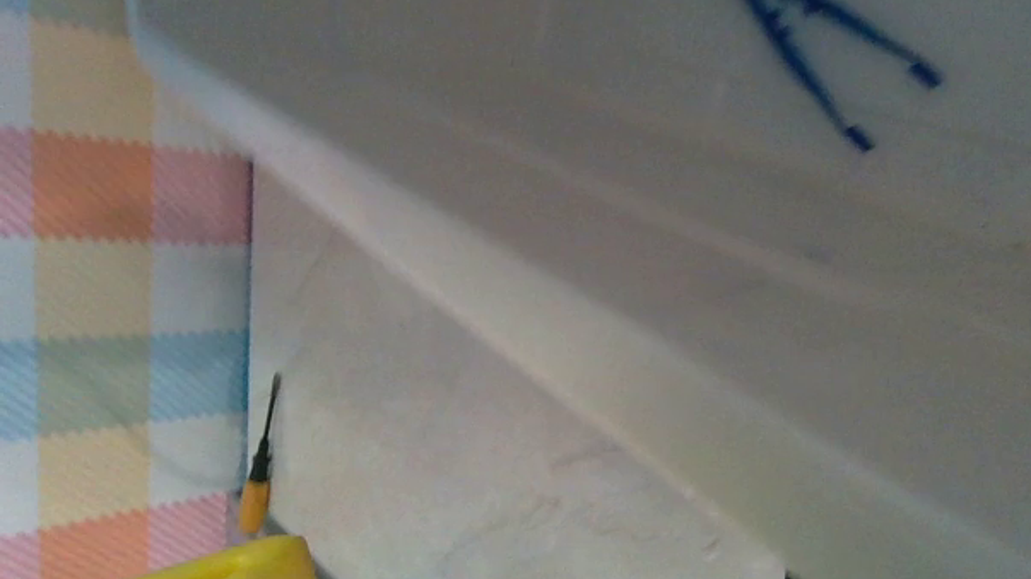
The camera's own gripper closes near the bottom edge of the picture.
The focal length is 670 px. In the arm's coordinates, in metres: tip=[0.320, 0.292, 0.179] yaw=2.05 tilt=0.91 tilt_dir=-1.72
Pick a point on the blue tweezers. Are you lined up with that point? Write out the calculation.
Blue tweezers: pixel (792, 48)
Going straight down, the gripper lands at: (936, 435)
Offset right in the image ≈ -0.039 m
Offset up in the image ≈ 0.131 m
Image right, in the arm's axes = (cos(yaw), sin(yaw)) = (cos(2.05), sin(2.05)) = (-0.461, 0.887)
Image up, in the arm's axes = (-sin(yaw), cos(yaw)) = (-0.887, -0.461)
Move = offset right × image right + offset up × image up = -0.039 × (-0.461, 0.887) + 0.131 × (-0.887, -0.461) = (-0.098, -0.095) m
Goal = tip + move = (0.320, 0.292) + (-0.098, -0.095) = (0.222, 0.197) m
Distance to move = √((-0.098)² + (-0.095)²) = 0.136 m
Lined up (within 0.02 m)? 0.136 ≥ 0.02, so no
